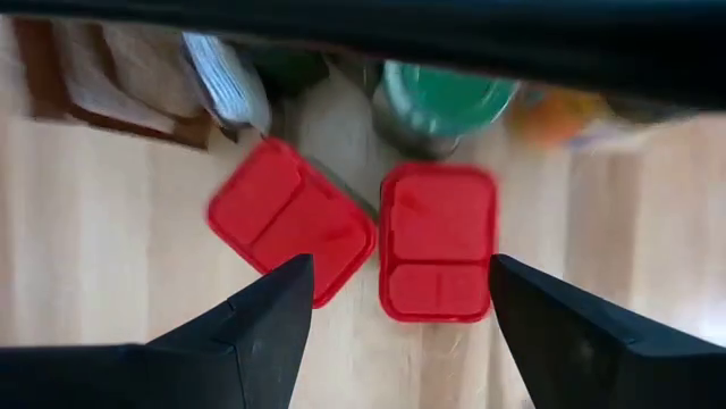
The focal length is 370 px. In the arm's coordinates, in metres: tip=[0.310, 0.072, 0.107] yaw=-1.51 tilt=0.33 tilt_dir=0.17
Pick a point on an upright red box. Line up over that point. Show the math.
Upright red box: pixel (438, 241)
Spot straight below the gripper: (398, 247)
Error right in the image ≈ 0.017 m
Error up in the image ≈ 0.002 m
Image right, in the arm's axes = (cos(yaw), sin(yaw)) = (cos(-1.51), sin(-1.51)) = (0.061, -0.998)
Image up, in the arm's axes = (-sin(yaw), cos(yaw)) = (0.998, 0.061)
Move = error right × image right + error up × image up = 0.017 × (0.061, -0.998) + 0.002 × (0.998, 0.061) = (0.003, -0.017) m
Target = tip + move = (0.310, 0.072) + (0.003, -0.017) = (0.313, 0.055) m
Length of the move = √(0.003² + (-0.017)²) = 0.017 m
Already lined up (within 0.02 m)? 0.017 < 0.02, so yes
